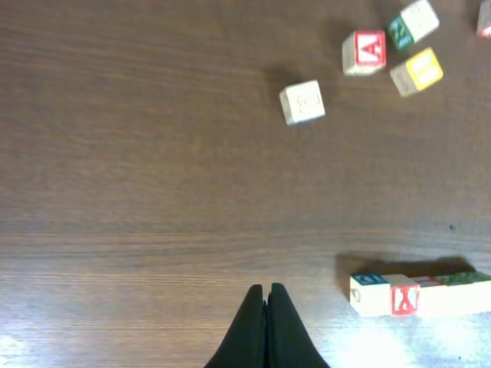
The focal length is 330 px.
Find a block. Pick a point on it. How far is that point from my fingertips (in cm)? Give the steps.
Where the fingertips would meet: at (266, 302), depth ≈ 9.5 cm
Block: at (363, 46), depth ≈ 30.1 cm
Ahead = object depth - fingertip depth = 30.1 - 9.5 = 20.6 cm
Right of the fingertips ≈ 8.7 cm
Down from the fingertips ≈ -16.0 cm
Straight-line distance = sqrt(ahead^2 + right^2 + down^2) = sqrt(20.6^2 + 8.7^2 + (-16.0)^2) = 27.5 cm
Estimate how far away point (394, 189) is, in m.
0.35
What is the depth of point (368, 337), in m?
0.35
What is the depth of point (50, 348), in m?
0.30
